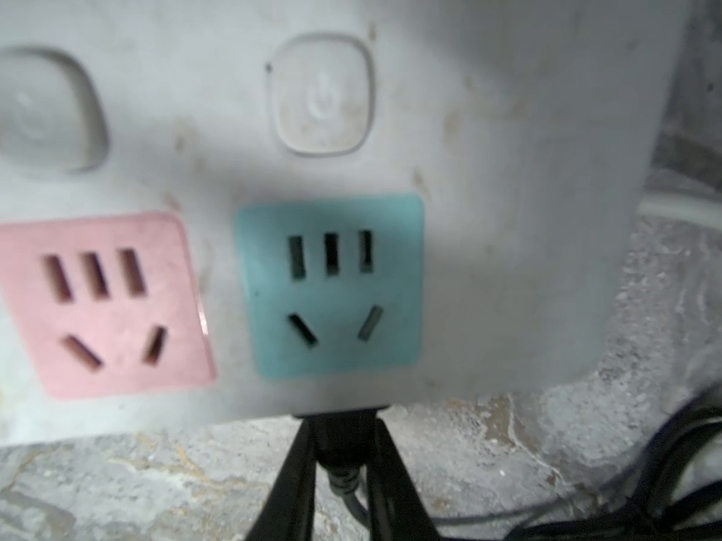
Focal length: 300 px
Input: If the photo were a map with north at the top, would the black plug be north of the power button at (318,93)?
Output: No
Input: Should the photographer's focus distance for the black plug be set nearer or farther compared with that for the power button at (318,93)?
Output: Farther
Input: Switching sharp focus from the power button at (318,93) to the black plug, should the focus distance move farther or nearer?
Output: Farther
